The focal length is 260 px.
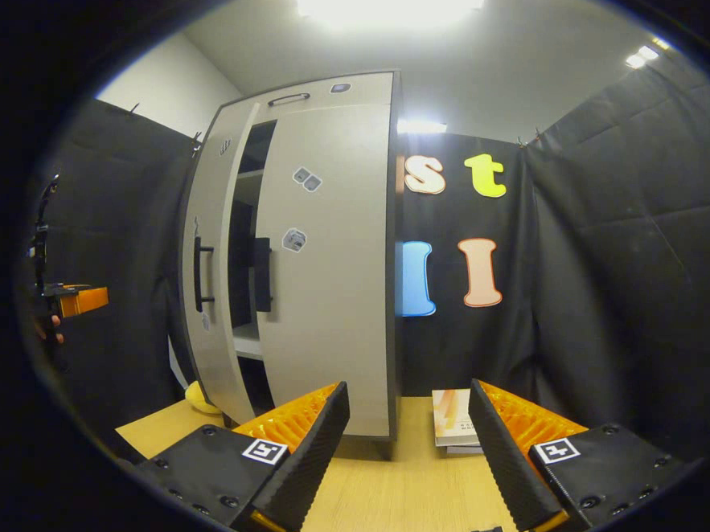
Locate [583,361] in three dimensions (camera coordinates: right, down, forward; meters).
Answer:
(0.751, 0.370, 0.550)

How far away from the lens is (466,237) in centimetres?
97.0

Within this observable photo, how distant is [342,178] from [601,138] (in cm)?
87.0

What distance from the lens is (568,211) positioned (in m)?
0.695

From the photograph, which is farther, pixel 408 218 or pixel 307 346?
pixel 408 218

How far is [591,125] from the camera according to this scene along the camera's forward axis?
467mm

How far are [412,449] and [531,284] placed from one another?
34.50 inches

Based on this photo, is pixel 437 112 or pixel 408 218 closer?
pixel 408 218

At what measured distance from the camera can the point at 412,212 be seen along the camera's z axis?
99.0 cm

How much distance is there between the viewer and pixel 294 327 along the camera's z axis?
1.278ft

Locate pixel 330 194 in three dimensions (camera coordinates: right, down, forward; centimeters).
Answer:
(-4.1, -12.6, 39.1)

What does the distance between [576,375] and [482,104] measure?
1750mm

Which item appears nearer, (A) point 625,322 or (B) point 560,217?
(A) point 625,322

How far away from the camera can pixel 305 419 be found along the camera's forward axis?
10.1 centimetres

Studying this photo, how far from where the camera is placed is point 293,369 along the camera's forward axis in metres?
0.389

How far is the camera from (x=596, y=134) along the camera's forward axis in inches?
18.06

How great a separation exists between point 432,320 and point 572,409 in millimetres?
693

